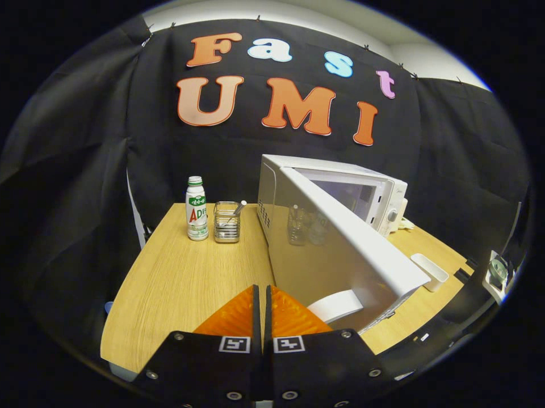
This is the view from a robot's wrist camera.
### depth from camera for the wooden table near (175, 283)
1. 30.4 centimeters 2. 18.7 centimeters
1

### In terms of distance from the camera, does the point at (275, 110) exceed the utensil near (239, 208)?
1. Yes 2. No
1

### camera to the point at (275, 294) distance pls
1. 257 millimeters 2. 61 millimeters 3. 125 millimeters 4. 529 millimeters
3

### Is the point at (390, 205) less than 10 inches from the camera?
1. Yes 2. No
2

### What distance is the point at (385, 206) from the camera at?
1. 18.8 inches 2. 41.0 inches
1

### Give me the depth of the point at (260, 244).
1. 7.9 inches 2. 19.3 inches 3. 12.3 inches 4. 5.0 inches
2

